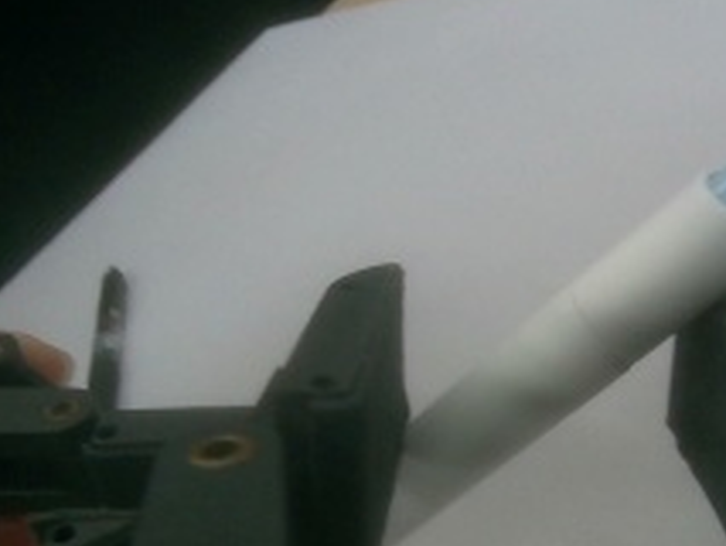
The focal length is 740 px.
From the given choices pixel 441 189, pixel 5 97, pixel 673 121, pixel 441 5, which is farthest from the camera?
pixel 5 97

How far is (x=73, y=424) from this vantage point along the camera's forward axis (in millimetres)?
124

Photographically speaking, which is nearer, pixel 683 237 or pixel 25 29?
pixel 683 237

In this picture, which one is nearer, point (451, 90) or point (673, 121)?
point (673, 121)

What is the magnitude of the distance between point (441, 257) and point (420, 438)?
0.180m

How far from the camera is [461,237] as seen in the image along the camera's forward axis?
27.1cm

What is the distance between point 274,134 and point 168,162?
0.109 meters

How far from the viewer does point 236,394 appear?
284 mm

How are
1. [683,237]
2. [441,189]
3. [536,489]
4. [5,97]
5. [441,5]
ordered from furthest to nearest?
1. [5,97]
2. [441,5]
3. [441,189]
4. [536,489]
5. [683,237]

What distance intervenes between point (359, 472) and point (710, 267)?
1.67 inches

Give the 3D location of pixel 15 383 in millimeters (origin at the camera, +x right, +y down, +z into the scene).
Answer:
(-58, 19, 136)

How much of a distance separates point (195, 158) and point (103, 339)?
6.84 inches

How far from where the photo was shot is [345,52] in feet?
1.607

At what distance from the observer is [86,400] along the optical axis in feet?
0.418

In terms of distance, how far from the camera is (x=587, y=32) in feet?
1.064

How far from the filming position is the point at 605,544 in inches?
6.20

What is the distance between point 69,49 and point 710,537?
110.4 centimetres

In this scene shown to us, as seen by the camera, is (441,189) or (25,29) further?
(25,29)

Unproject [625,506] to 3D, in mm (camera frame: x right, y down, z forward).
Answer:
(59, 53, 160)

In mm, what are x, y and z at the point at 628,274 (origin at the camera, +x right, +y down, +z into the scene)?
(34, 0, 91)

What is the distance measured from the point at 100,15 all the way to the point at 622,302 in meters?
1.147

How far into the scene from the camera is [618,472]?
167 millimetres

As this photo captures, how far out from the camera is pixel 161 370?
0.332 m
